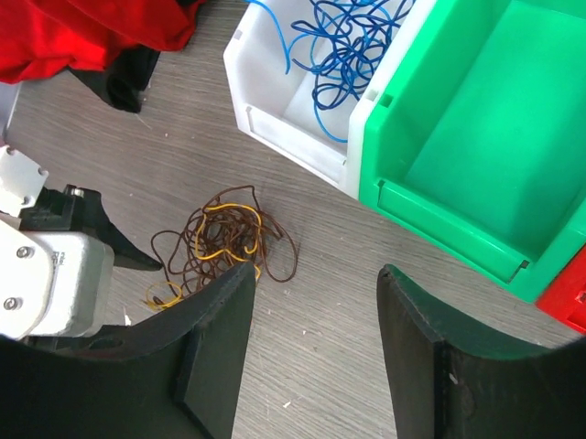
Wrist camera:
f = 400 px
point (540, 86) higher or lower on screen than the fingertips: higher
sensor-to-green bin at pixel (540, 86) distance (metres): 0.251
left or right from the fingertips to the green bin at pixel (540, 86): right
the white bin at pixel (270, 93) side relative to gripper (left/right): left
